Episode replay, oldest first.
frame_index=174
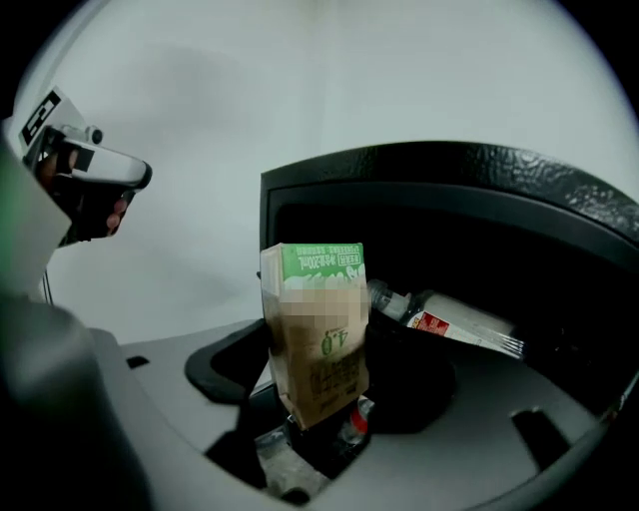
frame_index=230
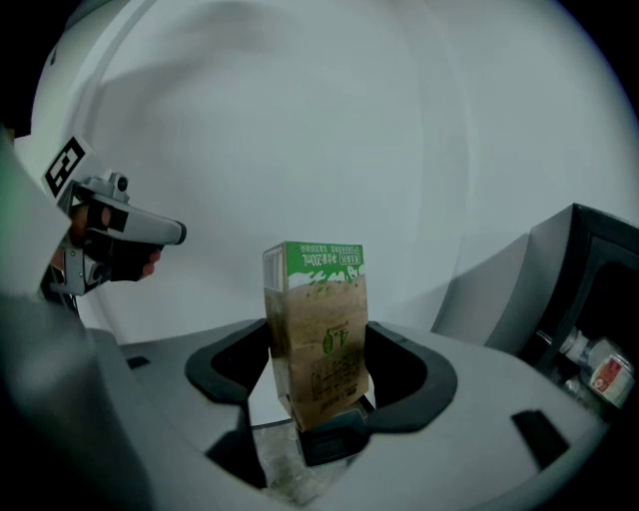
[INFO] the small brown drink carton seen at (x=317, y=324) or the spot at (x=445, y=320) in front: the small brown drink carton seen at (x=317, y=324)
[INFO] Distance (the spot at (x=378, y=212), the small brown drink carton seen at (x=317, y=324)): 37 centimetres
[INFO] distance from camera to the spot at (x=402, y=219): 41 centimetres
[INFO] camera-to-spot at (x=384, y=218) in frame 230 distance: 39 centimetres
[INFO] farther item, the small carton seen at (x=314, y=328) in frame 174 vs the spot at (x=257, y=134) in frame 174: the spot at (x=257, y=134) in frame 174
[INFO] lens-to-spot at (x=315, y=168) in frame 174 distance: 10 centimetres
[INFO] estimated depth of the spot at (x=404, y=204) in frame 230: 40 centimetres
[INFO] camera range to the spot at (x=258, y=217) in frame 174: 49 centimetres
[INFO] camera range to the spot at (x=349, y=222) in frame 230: 35 centimetres
